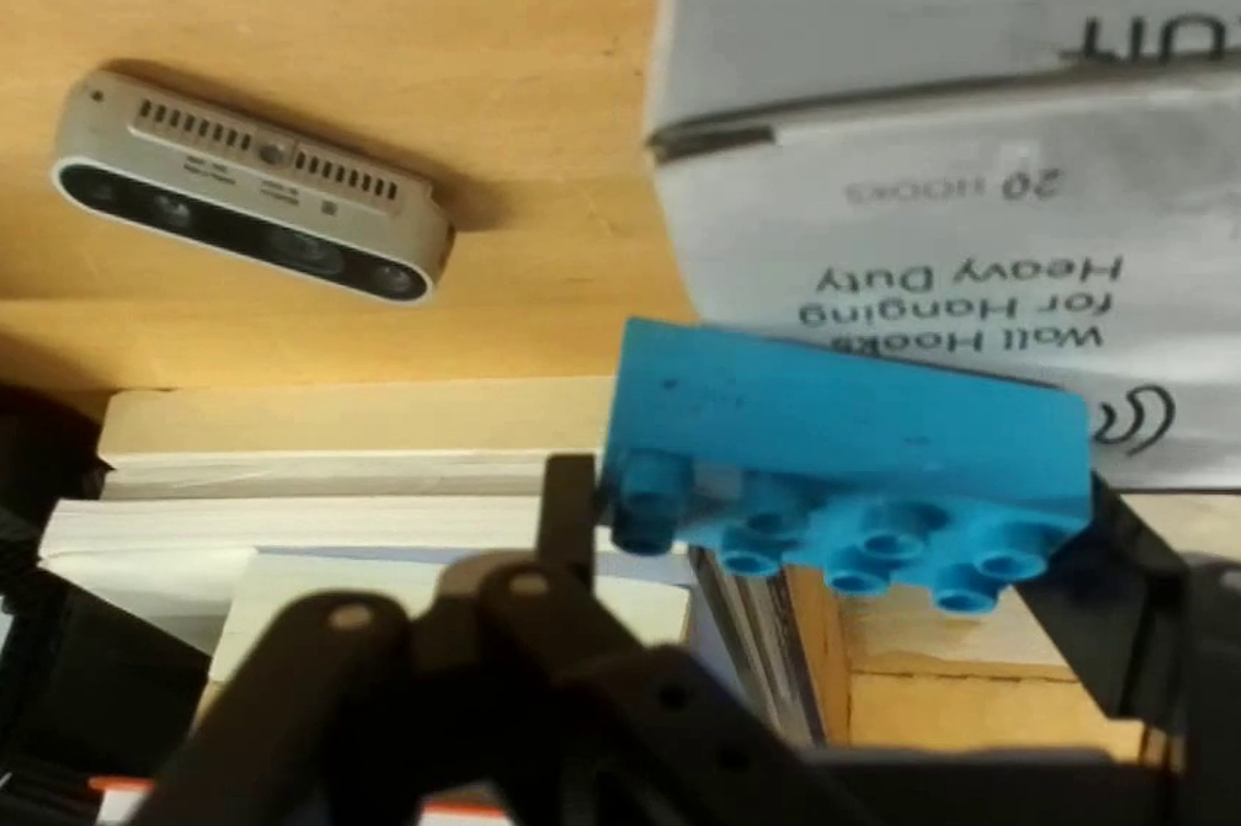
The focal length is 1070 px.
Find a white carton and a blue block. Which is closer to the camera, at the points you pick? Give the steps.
White carton: at (1139, 170), depth ≈ 11.2 cm
Blue block: at (888, 471), depth ≈ 14.2 cm
Compare the depths: 11.2 < 14.2
Closer to the camera: white carton
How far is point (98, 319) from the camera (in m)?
0.327
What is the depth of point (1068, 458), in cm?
14.6
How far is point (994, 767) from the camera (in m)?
0.095
